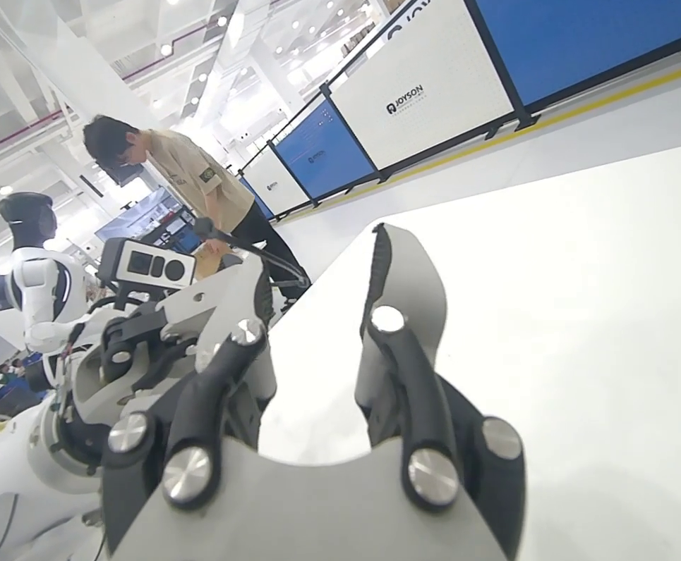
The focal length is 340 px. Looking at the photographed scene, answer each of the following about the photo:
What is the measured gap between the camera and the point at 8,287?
1182 millimetres

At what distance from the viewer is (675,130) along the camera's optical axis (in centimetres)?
131.4

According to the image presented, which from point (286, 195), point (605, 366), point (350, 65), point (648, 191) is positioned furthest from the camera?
point (286, 195)

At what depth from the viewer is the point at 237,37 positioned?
501.6cm

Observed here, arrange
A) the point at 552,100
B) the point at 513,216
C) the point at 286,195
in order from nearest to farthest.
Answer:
the point at 513,216, the point at 552,100, the point at 286,195

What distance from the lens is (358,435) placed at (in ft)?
1.04

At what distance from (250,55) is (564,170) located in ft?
18.85

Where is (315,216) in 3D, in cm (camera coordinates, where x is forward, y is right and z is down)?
(371.6, -26.9, -77.3)

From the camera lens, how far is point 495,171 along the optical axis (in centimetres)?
193.4

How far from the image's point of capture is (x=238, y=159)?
568.9 centimetres

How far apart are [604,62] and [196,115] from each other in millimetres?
5831

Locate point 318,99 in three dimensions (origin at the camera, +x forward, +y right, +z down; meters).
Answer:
(2.923, -0.193, -1.746)

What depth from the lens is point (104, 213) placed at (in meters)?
4.57

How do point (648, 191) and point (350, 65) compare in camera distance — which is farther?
point (350, 65)

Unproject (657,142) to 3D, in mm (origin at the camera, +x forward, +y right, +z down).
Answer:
(1333, 1293, -572)

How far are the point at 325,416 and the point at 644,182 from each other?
41.3 centimetres

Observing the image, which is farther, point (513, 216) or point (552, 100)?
point (552, 100)

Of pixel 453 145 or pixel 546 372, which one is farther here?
pixel 453 145

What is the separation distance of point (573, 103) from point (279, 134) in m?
2.62

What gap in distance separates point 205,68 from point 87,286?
576.6cm

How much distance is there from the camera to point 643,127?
1.43 metres

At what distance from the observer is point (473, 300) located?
36.2 cm

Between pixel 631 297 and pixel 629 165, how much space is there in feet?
0.67
